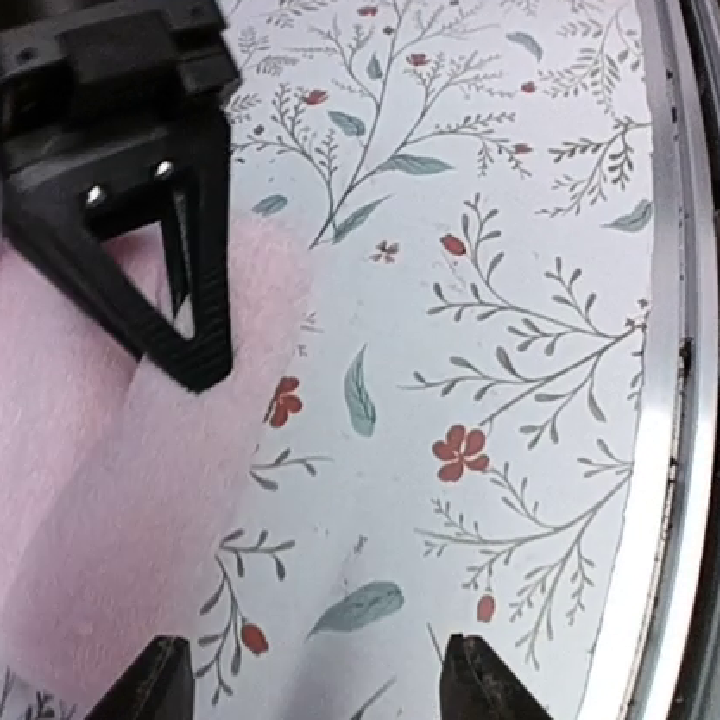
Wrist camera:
(1) Which way should I jog the tool to line it up with the pink towel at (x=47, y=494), left or right?
Solution: left
(2) Tell me the along-axis distance from the gripper's tips to the pink towel.
Solution: about 8.8 cm
